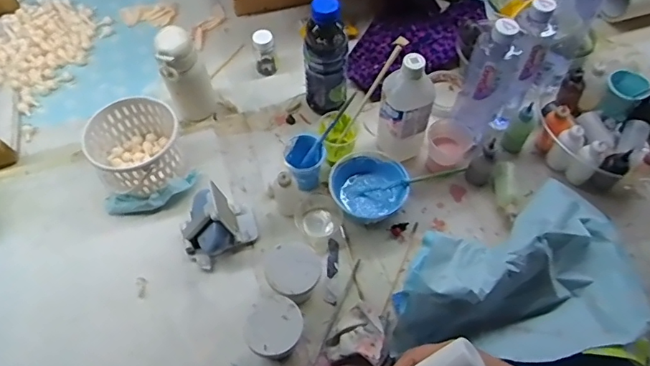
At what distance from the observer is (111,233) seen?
0.746 m

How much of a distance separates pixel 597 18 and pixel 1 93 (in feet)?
3.777

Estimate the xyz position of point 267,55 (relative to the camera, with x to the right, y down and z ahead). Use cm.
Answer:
(-10.8, -24.2, 93.5)

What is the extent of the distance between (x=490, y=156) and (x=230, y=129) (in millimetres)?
431

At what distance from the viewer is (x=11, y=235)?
752mm

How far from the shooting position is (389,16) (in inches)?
39.16

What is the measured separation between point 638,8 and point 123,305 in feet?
3.628

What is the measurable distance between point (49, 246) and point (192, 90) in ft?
1.054

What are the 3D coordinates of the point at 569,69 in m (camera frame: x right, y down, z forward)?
(0.432, -0.200, 0.870)

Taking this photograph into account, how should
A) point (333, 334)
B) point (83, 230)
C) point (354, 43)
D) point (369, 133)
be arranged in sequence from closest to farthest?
point (333, 334)
point (83, 230)
point (369, 133)
point (354, 43)

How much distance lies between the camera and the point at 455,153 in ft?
2.624

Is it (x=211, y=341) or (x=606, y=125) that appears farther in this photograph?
(x=606, y=125)

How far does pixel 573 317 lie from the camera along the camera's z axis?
66.0cm

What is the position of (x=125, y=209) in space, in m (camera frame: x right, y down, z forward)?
(-0.308, 0.040, 0.759)

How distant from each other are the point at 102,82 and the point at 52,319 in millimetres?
430

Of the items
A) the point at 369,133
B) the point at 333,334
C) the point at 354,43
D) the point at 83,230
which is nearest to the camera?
the point at 333,334

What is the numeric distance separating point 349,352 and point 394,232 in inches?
7.67

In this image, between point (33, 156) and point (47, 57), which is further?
point (47, 57)

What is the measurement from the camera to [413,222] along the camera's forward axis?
754mm

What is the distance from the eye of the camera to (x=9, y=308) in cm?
69.6

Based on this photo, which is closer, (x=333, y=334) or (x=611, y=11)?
(x=333, y=334)

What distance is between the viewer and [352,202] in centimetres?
75.2

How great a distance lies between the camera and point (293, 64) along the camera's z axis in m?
0.942
